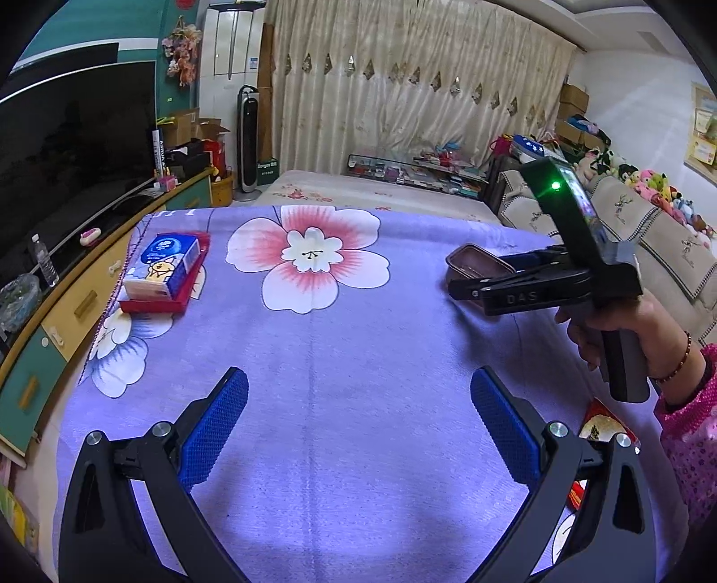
Operator: For this photo, is the red holder at (179, 301) or the point at (478, 435) closer to the camera?
Robot: point at (478, 435)
Operator: How far does the point at (528, 276) lie from the point of view of this shot? In cm, please. Digits only.
Robot: 17.4
Operator: How far would I have to move to get from the red holder at (179, 301) to the point at (255, 72) in a straight line? In cm, please. Digits only.
Robot: 245.8
